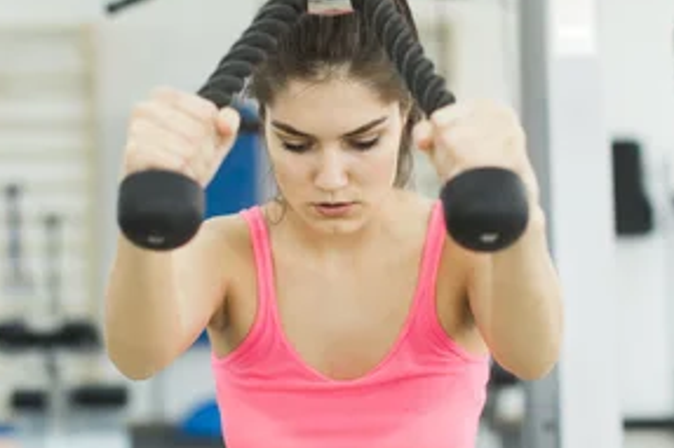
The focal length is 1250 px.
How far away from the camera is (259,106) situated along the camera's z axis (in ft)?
3.68

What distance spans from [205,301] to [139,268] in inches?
5.0

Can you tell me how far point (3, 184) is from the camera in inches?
249

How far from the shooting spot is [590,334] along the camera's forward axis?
1.99 meters

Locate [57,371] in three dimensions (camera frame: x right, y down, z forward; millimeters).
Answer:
(-963, 509, 4342)

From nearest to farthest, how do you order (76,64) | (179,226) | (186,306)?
1. (179,226)
2. (186,306)
3. (76,64)

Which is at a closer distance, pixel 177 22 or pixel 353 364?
pixel 353 364

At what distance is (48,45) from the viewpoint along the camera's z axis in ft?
20.6

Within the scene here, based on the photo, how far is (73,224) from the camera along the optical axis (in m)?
6.29

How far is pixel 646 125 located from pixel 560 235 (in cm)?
401

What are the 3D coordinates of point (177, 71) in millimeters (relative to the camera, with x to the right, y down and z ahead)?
(-807, -771, 6304)

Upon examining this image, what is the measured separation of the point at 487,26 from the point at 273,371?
525 centimetres

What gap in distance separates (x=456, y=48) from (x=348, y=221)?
5.11 m

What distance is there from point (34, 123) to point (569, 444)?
15.6ft

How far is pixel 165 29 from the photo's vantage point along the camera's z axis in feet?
20.6

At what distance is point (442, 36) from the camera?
5912 mm

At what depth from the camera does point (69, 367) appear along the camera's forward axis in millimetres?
6194

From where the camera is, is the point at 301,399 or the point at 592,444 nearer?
the point at 301,399

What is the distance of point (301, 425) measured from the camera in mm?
1083

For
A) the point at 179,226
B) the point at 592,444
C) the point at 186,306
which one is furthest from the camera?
the point at 592,444

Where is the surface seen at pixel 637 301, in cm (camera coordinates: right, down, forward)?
(142, 36, 593)

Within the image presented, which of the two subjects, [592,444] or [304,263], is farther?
[592,444]

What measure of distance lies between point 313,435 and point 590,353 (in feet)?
3.25
